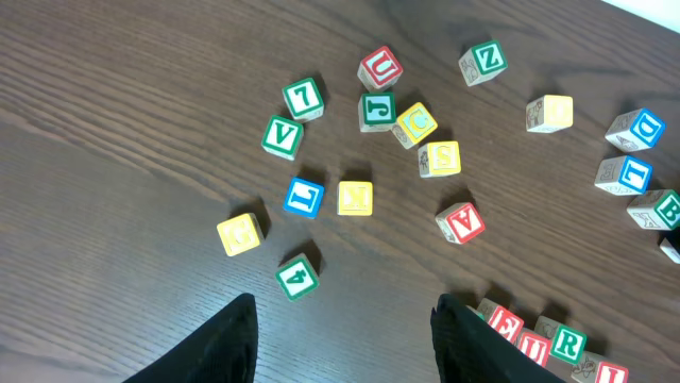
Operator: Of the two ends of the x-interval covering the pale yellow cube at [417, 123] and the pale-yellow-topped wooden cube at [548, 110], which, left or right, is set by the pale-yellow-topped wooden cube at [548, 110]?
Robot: Right.
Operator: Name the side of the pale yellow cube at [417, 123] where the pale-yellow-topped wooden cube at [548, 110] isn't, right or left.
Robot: Left.
